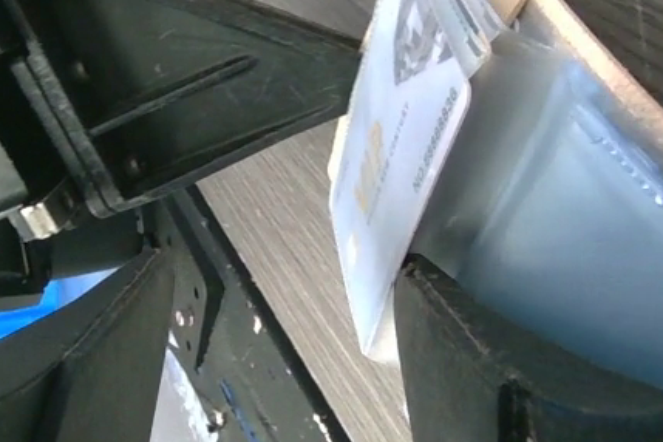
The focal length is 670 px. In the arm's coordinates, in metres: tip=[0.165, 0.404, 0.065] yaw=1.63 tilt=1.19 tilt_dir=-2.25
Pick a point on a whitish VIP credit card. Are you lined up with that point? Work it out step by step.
Whitish VIP credit card: at (399, 172)
Spot straight below the gripper: (359, 255)
Offset right in the picture ~ 0.017 m
Offset up in the picture ~ 0.023 m
Picture right, in the arm's axes = (cos(yaw), sin(yaw)) = (cos(1.63), sin(1.63)) = (-0.059, 0.998)
Picture up, in the arm's axes = (-sin(yaw), cos(yaw)) = (-0.998, -0.059)
Move = offset right * picture right + offset up * picture up = 0.017 * (-0.059, 0.998) + 0.023 * (-0.998, -0.059) = (-0.024, 0.016) m
Target = tip + move = (0.165, 0.404) + (-0.024, 0.016) = (0.141, 0.420) m
Length of the move = sqrt((-0.024)**2 + 0.016**2) = 0.029 m
Lined up (within 0.02 m)? 0.029 >= 0.02, so no
